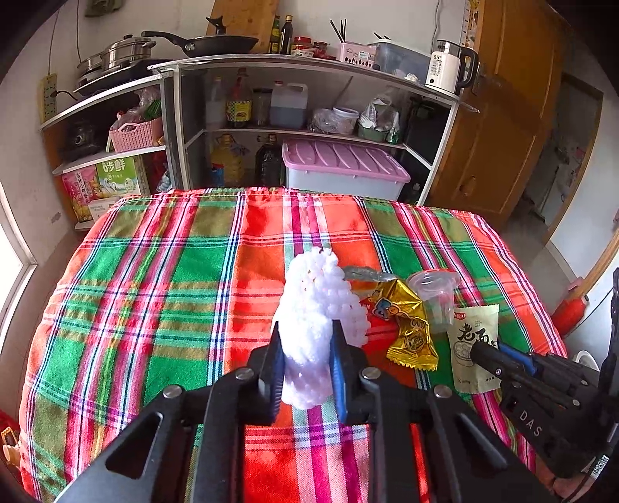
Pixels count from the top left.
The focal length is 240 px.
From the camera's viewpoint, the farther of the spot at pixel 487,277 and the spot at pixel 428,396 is the spot at pixel 487,277.
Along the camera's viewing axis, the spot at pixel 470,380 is 13.2 centimetres out.
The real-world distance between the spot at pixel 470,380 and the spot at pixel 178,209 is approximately 31.2 centimetres.
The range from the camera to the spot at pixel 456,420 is 5.1 centimetres.
